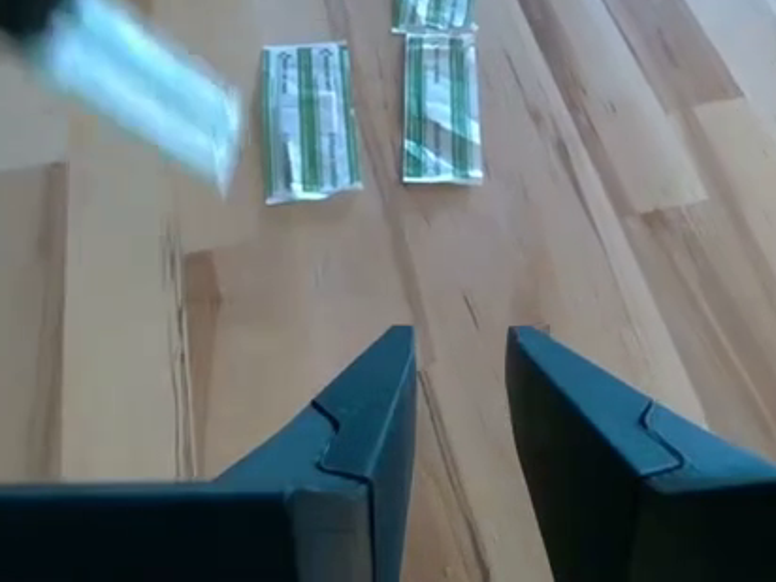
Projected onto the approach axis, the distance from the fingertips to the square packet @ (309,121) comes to 7.1 in.
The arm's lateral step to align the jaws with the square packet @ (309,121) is 2.2 in left.
